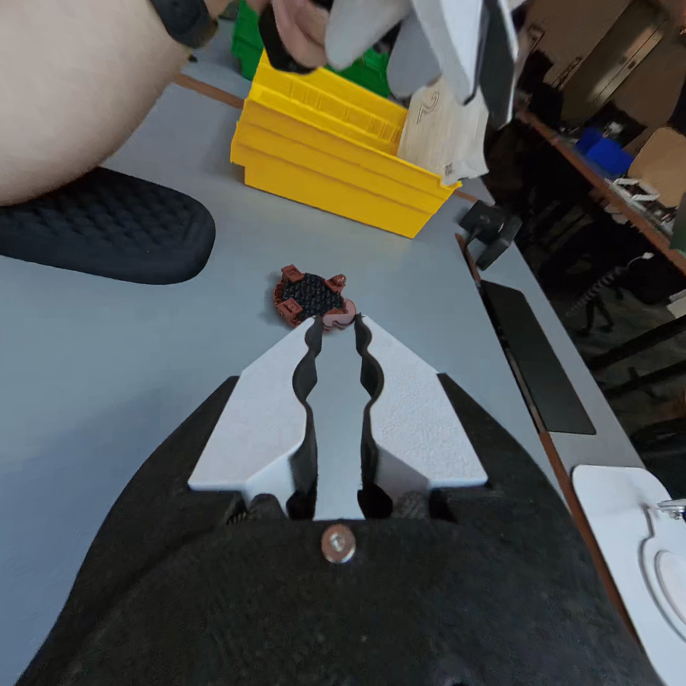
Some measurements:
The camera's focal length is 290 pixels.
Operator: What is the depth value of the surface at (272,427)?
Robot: 7.7cm.
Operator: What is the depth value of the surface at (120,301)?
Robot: 24.1cm.
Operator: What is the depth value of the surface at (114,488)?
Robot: 17.7cm.
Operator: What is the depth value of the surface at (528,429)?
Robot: 33.7cm.
